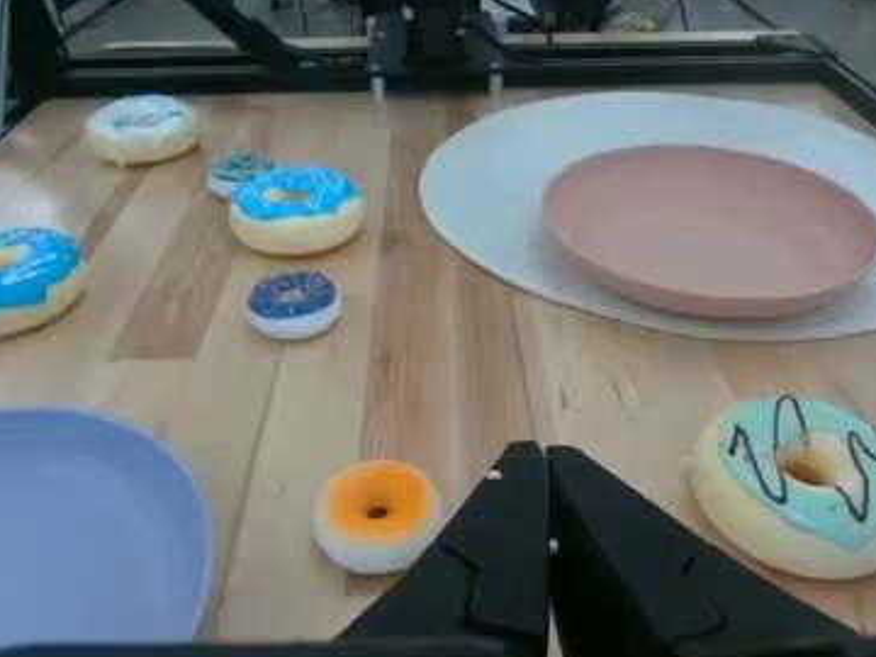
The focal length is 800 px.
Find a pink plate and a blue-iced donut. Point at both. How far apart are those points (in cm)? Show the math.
Pink plate: at (704, 227), depth ≈ 48.8 cm
Blue-iced donut: at (300, 203), depth ≈ 47.7 cm
Difference in the image plane ≈ 24.7 cm
Depth difference = 48.8 - 47.7 = 1.1 cm
Straight-line distance = √(difference in the image plane² + depth difference²) = √(24.7² + 1.1²) = 24.7 cm
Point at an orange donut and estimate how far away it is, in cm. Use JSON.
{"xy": [380, 512], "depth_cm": 30.1}
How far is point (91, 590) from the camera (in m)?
0.28
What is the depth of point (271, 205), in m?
0.47
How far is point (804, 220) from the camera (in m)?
0.48
